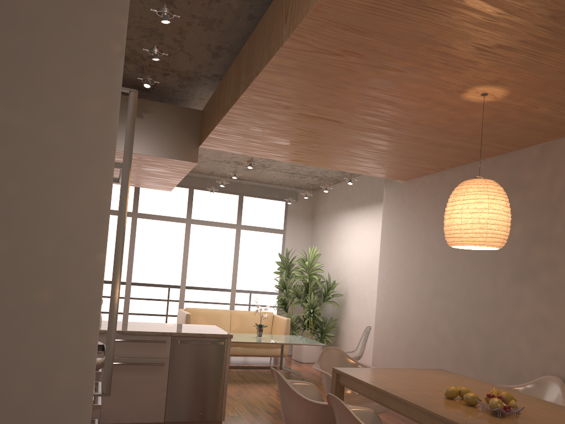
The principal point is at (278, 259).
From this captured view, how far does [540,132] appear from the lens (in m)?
3.92

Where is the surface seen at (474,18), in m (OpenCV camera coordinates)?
(0.95, -1.17, 2.37)

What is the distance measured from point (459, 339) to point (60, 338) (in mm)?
4654

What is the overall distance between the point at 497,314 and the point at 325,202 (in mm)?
5796

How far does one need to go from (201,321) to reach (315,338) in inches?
81.8

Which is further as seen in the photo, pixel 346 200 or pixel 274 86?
pixel 346 200

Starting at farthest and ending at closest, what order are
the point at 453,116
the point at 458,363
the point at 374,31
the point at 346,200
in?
the point at 346,200
the point at 458,363
the point at 453,116
the point at 374,31

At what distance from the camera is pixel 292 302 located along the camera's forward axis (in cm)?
1031

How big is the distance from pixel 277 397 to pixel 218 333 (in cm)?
178

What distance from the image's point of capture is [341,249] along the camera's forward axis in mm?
9104

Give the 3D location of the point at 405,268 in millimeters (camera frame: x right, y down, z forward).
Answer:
(1532, 112, 5909)

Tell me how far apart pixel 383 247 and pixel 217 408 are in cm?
312

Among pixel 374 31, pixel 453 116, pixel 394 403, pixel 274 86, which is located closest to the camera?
pixel 374 31

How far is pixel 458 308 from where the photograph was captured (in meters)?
4.98

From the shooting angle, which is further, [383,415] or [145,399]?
[383,415]

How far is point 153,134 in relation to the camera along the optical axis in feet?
16.6

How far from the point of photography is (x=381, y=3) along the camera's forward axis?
7.57ft

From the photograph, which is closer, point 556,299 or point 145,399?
point 556,299

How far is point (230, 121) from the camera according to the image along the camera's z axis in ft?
14.0

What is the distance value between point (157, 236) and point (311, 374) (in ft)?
13.1

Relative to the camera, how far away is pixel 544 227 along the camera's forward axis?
4089 mm

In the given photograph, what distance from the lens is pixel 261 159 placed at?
8.08m

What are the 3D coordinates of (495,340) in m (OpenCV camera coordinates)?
(1.99, 0.75, 4.47)
